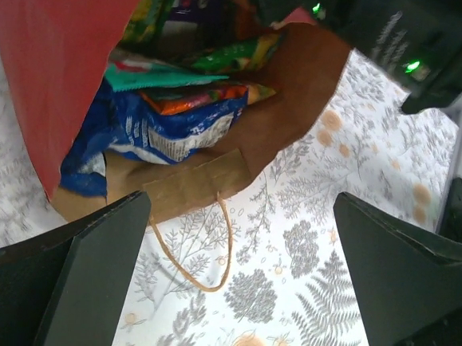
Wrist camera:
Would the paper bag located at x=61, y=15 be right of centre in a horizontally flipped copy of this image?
Yes.

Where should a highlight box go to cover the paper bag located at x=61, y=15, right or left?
Left.

